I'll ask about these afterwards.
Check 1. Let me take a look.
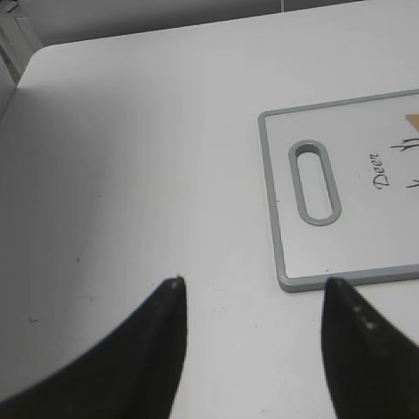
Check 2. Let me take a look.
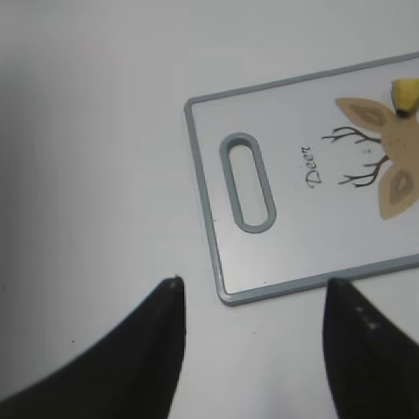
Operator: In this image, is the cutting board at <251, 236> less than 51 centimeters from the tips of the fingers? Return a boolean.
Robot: true
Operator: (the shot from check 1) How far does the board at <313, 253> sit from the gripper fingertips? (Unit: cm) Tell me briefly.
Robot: The Euclidean distance from the gripper fingertips to the board at <313, 253> is 25.8 centimeters.
